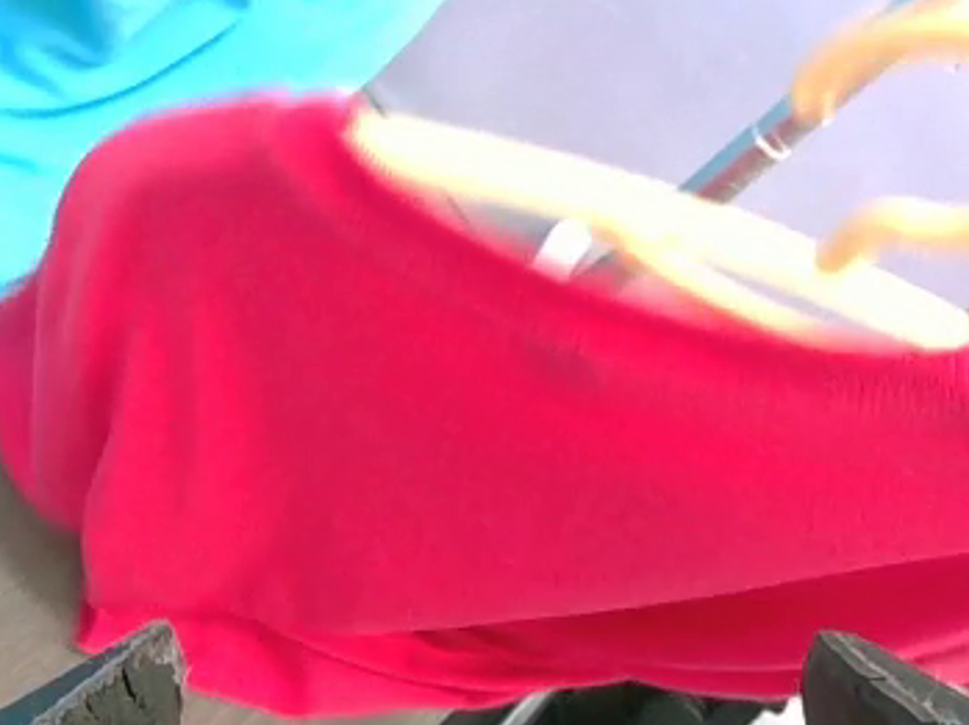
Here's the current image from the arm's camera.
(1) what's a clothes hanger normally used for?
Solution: It's used to hang up clothes, usually on a rail or hook.
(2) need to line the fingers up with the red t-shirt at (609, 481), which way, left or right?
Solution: right
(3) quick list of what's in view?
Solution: red garment, blue fabric, pale hanger, metal rod, gripper tips
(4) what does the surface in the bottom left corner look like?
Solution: It's a plain greyish-brown surface, partly hidden by fabric and a gripper finger.
